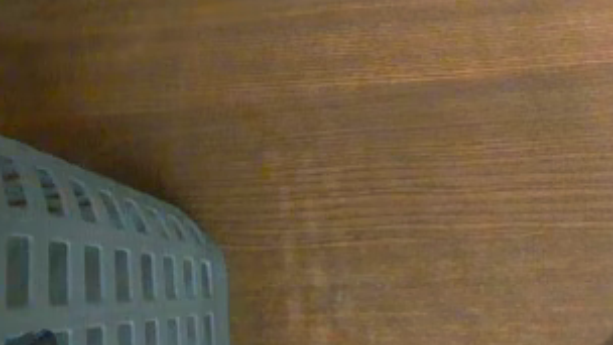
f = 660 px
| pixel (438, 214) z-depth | 41.8 cm. |
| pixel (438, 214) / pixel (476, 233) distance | 2.7 cm. |
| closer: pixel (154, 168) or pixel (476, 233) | Pixel (476, 233). |
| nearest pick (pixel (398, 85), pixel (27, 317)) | Pixel (27, 317). |
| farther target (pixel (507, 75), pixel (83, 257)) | Pixel (507, 75). |
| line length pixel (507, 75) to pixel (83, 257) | 27.0 cm. |
